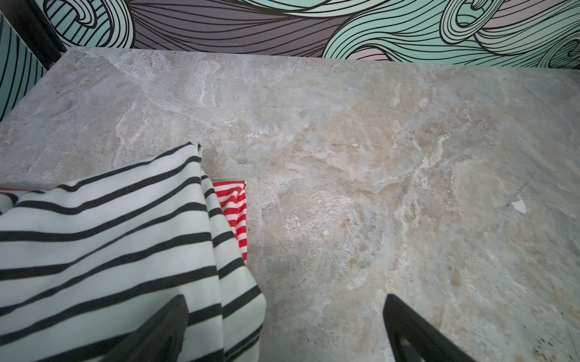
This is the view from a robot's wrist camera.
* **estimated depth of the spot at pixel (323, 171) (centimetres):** 22.5
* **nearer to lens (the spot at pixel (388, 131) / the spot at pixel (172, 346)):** spot at pixel (172, 346)
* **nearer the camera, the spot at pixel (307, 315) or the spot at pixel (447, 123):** spot at pixel (307, 315)
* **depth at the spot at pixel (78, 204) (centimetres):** 13.6
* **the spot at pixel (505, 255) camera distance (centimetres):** 19.2
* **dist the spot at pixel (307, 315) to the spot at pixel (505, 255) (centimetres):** 19.9
